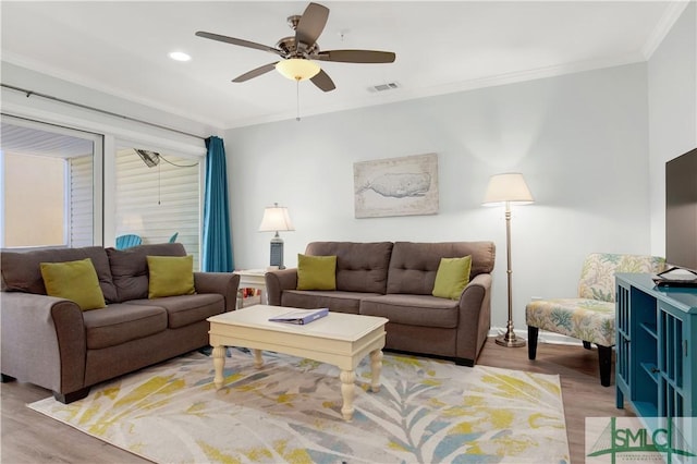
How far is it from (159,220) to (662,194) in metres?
5.01

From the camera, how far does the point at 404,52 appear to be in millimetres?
3262

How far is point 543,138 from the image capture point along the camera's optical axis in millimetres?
3643

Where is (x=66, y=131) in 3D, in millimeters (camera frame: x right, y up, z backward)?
(-2663, 953, -3686)

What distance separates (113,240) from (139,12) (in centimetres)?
236

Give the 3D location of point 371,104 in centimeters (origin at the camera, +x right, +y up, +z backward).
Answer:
(26, 144, -440)

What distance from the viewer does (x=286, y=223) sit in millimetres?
4465

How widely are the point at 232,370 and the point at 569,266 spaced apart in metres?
3.05

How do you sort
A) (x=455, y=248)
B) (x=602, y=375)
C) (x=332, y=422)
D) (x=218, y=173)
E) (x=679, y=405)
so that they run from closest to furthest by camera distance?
(x=679, y=405), (x=332, y=422), (x=602, y=375), (x=455, y=248), (x=218, y=173)

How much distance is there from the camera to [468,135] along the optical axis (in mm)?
3938

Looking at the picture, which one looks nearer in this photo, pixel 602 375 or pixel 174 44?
pixel 602 375

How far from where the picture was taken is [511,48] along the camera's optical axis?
3193mm

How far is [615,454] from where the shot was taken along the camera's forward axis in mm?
1795

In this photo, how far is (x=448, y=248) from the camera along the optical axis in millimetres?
3701

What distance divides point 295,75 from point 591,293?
2868 millimetres

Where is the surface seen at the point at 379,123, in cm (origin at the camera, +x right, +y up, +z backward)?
(35, 122, -438)

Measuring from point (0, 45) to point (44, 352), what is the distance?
97.6 inches

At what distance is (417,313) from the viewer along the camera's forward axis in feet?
10.1

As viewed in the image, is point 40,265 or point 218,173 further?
point 218,173

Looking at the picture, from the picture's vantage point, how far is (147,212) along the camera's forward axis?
454 cm

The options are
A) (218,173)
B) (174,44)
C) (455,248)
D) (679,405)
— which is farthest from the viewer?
(218,173)

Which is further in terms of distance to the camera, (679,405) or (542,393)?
(542,393)

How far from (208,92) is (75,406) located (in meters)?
3.14
